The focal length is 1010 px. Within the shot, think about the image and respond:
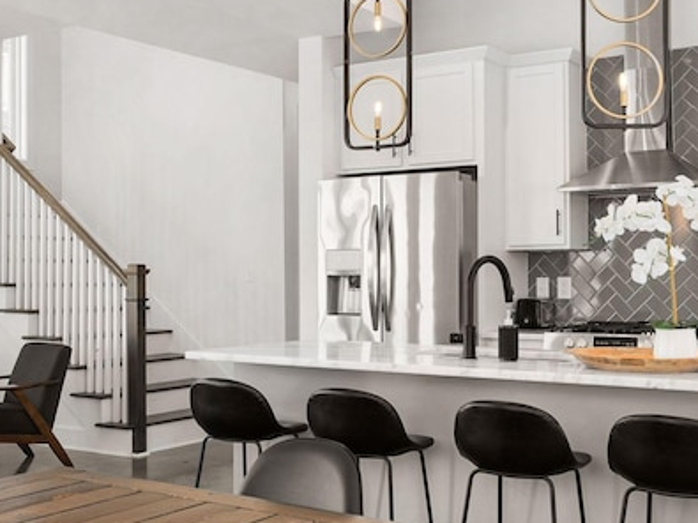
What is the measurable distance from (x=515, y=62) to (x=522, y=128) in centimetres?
42

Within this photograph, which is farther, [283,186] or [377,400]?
[283,186]

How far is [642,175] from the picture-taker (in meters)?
5.80

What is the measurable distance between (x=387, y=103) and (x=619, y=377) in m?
3.46

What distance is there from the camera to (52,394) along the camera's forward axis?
683 cm

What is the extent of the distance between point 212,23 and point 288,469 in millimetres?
3966

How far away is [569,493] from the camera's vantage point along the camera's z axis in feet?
12.3

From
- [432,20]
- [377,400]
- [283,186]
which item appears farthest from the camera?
[283,186]

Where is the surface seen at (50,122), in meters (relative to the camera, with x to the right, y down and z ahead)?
(-2.81, -1.30, 9.56)

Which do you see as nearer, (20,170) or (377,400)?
(377,400)

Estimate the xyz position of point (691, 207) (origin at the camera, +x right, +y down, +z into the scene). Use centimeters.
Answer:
(118, -18, 347)

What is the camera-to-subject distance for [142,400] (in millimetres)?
7369

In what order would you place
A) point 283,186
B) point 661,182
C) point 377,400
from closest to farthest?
point 377,400, point 661,182, point 283,186

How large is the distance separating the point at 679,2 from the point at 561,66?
2.59ft

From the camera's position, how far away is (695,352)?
140 inches

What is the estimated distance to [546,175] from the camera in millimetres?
6249

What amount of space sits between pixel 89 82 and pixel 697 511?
7.43 m

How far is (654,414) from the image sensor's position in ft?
11.2

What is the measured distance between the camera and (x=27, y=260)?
27.7 ft

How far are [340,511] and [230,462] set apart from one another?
4.53 m

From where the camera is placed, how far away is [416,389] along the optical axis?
4.14 metres

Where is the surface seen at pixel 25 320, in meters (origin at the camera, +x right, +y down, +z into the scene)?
(-2.66, 0.49, 8.36)

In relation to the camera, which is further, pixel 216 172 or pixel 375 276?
pixel 216 172
